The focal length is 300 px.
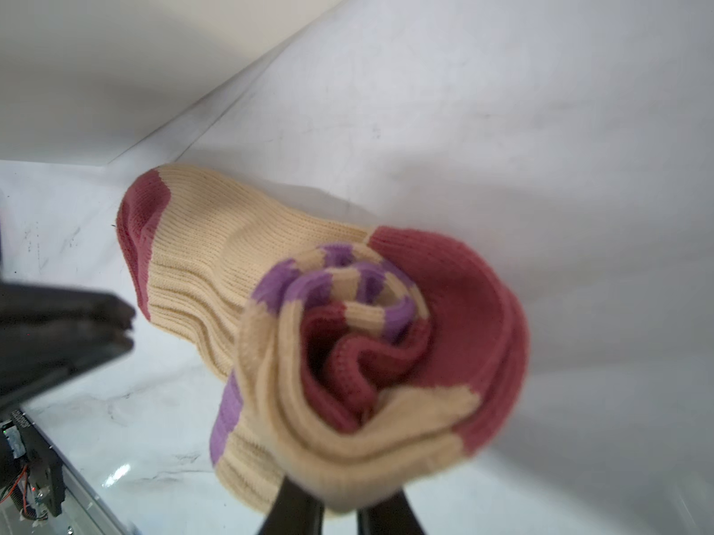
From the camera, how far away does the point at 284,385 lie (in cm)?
5.6

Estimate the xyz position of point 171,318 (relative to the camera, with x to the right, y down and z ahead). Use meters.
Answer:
(-0.085, 0.022, 0.132)

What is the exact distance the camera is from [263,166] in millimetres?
117

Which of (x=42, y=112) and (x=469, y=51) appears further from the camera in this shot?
(x=42, y=112)

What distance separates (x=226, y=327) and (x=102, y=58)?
0.10m

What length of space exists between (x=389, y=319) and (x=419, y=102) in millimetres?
60

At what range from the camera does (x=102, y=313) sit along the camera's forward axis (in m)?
0.07

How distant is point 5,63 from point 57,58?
14 mm

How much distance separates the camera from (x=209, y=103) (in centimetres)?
12.4

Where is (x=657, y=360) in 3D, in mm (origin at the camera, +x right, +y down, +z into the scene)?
(71, 21, 77)

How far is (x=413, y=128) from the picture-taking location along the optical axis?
90 mm

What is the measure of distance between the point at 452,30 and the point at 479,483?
129 millimetres

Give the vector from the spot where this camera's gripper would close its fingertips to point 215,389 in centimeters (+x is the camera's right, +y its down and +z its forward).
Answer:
(-6.9, 1.5, 6.3)

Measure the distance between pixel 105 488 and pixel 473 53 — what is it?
39.3 centimetres

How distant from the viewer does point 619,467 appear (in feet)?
0.28

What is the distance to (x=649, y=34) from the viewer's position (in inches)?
2.61

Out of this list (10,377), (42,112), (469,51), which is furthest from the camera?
(42,112)

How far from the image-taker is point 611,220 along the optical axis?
0.07 meters

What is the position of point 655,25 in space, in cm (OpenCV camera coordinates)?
(6.3, -4.8, 6.6)

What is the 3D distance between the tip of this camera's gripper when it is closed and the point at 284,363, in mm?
49

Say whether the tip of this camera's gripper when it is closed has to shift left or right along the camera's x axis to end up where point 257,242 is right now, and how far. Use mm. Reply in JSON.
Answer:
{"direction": "left", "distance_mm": 31}

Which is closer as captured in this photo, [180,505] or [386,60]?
[386,60]

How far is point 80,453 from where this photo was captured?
0.28 meters

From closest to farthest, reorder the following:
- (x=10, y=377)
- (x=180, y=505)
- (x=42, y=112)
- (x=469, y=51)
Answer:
(x=10, y=377)
(x=469, y=51)
(x=42, y=112)
(x=180, y=505)

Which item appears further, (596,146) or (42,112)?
(42,112)

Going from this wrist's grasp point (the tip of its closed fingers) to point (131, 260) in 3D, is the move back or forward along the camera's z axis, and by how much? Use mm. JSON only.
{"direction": "forward", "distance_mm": 41}

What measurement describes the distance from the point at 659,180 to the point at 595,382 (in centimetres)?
4.8
